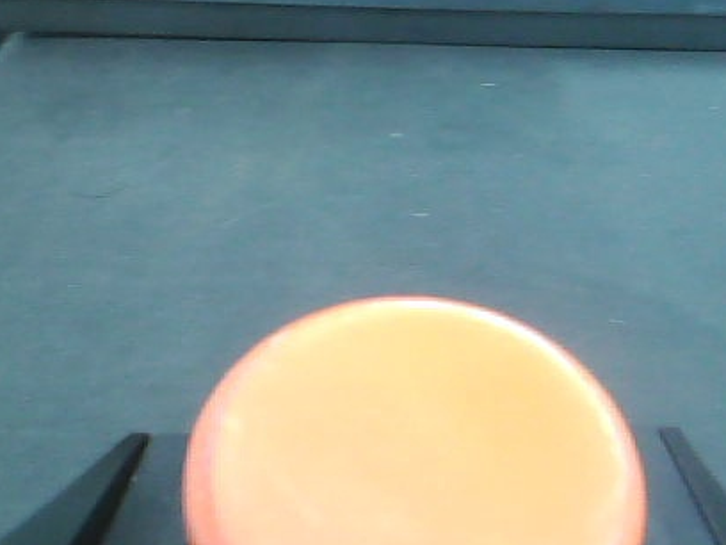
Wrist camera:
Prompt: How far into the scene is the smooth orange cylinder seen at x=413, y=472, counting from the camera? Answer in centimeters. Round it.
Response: 9 cm

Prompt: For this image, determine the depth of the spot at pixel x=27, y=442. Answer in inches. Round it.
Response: 20 in

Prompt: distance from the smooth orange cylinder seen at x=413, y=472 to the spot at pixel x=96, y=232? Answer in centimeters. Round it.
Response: 62 cm

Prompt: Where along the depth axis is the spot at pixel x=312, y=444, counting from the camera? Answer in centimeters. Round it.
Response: 9 cm

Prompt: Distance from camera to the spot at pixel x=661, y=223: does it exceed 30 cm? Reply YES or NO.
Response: YES

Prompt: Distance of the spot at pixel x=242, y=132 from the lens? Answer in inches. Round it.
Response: 31 in

